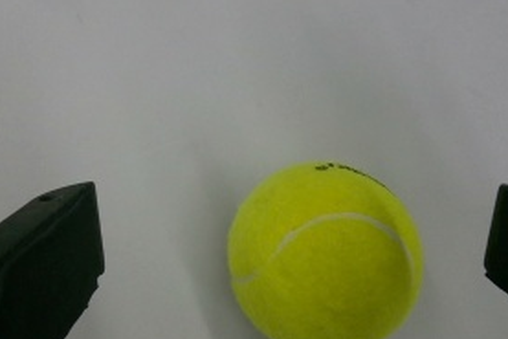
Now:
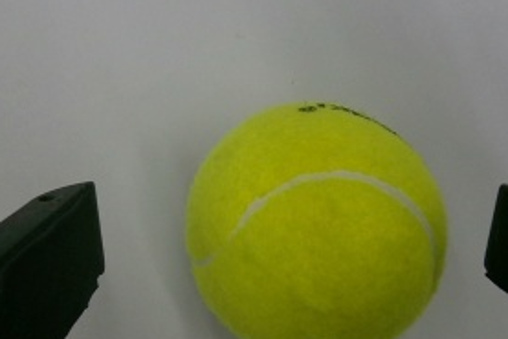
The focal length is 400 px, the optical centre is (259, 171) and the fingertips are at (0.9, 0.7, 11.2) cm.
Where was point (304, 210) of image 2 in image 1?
[324, 240]
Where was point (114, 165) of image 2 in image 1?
[152, 204]
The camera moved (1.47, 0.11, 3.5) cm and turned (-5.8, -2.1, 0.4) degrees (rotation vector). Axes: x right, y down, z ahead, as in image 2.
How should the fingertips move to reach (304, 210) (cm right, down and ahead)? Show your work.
Match in image 1: (324, 240)
Lens distortion: small
Without the rotation = (324, 240) rotated by (5.8, 2.1, -0.4) degrees = (339, 199)
Disparity in x = 339 - 304 = 35 px
Pixels from centre = 339 - 259 = 80 px
Depth = (focal length * move right - pixels from centre * move ahead) / disparity = (400 * 1.47 - 80 * 3.5) / 35 = (588 - 280) / 35 = 308 / 35 = 8.8 cm
Right of the camera = (x - centre x) * depth / focal length = (304 - 259) * 8.8 / 400 = 1.0 cm
Down from the camera = (y - centre y) * depth / focal length = (210 - 171) * 8.8 / 400 = 0.9 cm
Offset = (right, down, depth) - fingertips = (1.0, 0.9, 8.8) - (0.9, 0.7, 11.2) = (0.1, 0.2, -2.4) cm
Between the fingers? yes
